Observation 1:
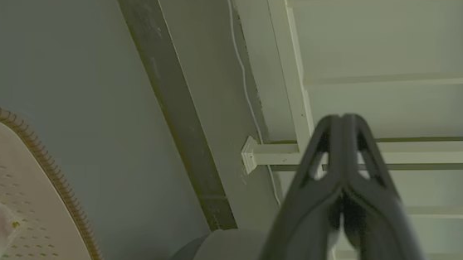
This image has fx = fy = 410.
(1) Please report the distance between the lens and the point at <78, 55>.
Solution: I'd estimate 0.645 metres.
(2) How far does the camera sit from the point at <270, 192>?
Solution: 1.194 metres from the camera.
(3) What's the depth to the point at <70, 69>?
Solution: Maybe 0.635 metres.
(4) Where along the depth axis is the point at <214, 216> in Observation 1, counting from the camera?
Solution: Close to 0.975 metres.
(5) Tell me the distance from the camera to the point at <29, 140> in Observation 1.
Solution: The depth is 0.410 metres.
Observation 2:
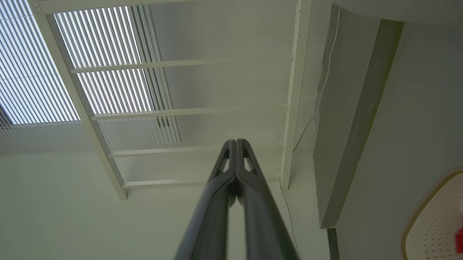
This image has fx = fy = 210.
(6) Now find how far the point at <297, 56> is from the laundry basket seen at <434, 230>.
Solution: My estimate is 0.565 metres.
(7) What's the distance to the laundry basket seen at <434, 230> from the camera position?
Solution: Roughly 0.383 metres from the viewpoint.
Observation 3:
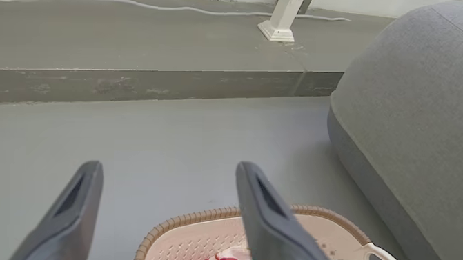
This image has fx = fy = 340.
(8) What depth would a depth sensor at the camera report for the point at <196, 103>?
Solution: Looks like 0.699 metres.
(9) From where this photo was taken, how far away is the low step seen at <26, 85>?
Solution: Roughly 0.522 metres.
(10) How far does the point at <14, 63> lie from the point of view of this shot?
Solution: Looks like 0.504 metres.
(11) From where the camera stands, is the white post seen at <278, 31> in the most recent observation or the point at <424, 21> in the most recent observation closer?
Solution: The point at <424, 21> in the most recent observation is nearer.
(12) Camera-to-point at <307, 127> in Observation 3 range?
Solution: About 0.762 metres from the camera.
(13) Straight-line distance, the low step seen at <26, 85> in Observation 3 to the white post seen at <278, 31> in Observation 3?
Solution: Approximately 0.568 metres.
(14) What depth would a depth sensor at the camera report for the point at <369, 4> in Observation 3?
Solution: Around 1.151 metres.
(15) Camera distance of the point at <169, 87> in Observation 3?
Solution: I'd estimate 0.655 metres.
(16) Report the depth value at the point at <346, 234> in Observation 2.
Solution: Looks like 0.892 metres.
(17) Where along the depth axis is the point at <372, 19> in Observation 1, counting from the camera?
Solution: Depth: 0.935 metres.
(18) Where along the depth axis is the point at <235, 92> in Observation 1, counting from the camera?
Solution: 0.983 metres, roughly.
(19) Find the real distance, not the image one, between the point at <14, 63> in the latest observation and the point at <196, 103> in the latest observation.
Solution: Somewhere around 0.350 metres.
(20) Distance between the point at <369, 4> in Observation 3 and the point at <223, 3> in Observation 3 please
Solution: Roughly 0.497 metres in a straight line.
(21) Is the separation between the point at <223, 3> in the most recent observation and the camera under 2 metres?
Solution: yes
